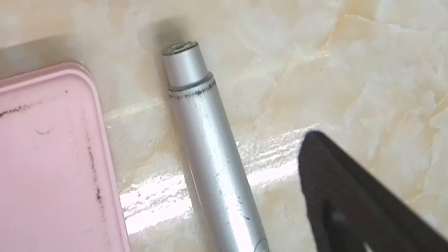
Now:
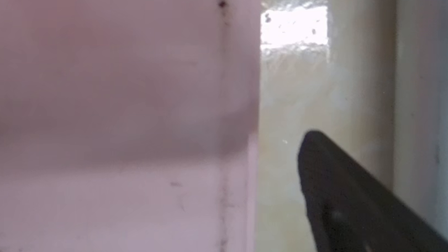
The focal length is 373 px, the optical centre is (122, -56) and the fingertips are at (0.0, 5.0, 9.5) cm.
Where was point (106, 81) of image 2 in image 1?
[53, 248]
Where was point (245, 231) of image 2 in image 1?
out of view
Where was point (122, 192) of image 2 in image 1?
out of view
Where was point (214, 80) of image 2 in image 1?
[102, 236]
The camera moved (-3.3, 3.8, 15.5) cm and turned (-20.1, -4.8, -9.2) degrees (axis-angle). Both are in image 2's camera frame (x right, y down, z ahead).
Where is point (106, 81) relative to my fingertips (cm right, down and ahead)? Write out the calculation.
Same point in image 1: (53, 248)
Lens distortion: small, but non-square pixels can throw off triangulation
Estimated depth ≈ 9.2 cm
Right of the camera ≈ -0.4 cm
Down from the camera ≈ 3.2 cm
Offset = (right, down, depth) - fingertips = (-0.4, 3.2, 9.2) - (0.0, 5.0, 9.5) = (-0.4, -1.8, -0.3) cm
Is that point where the fingertips would close? maybe
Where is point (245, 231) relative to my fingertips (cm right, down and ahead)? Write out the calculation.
Same point in image 1: out of view, so can't triangulate
Estimated depth ≈ 10.6 cm
Right of the camera ≈ 3.5 cm
Down from the camera ≈ 7.7 cm
Offset = (right, down, depth) - fingertips = (3.5, 7.7, 10.6) - (0.0, 5.0, 9.5) = (3.5, 2.7, 1.1) cm
Is that point where the fingertips would close? no
